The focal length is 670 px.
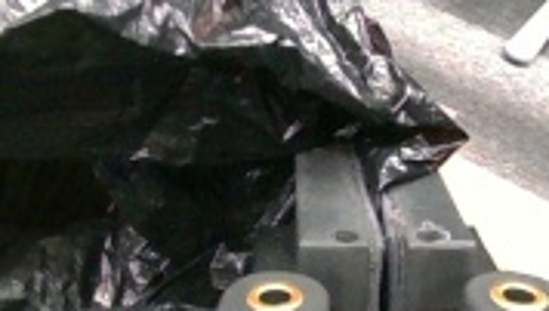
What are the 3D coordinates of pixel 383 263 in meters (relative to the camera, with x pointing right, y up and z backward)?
(0.014, -0.013, -0.082)

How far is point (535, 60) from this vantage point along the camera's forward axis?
64.71 inches

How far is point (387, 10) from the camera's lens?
5.663 feet

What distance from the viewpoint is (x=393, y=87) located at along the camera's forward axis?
96mm

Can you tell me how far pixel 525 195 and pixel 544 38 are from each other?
139.5 cm

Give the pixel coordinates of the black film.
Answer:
[35,81]

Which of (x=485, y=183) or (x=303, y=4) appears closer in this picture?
(x=303, y=4)

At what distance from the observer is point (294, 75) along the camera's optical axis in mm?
93

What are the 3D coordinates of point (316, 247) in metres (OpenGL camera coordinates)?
(0.005, -0.011, -0.078)

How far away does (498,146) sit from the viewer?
1.414 m

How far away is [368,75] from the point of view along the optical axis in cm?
9.6

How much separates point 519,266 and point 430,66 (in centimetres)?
126.6

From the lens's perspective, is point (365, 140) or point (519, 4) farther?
point (519, 4)

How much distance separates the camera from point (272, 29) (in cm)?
9.2

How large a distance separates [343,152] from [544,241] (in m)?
0.326

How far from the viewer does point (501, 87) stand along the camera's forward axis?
1.553 m

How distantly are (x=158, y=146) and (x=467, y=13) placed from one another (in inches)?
70.20
